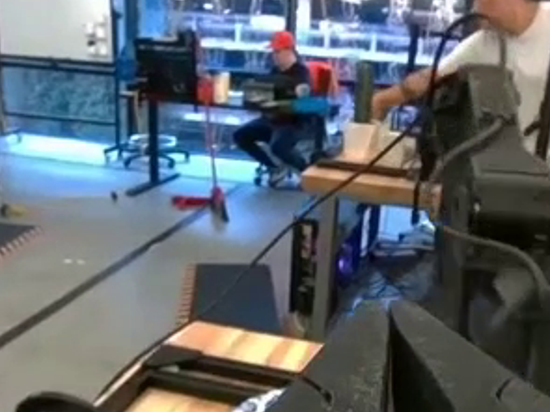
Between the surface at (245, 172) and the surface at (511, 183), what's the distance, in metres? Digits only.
4.49

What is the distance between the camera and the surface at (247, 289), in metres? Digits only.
3.11

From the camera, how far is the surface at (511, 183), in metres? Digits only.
0.43

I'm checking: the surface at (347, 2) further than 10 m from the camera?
No.

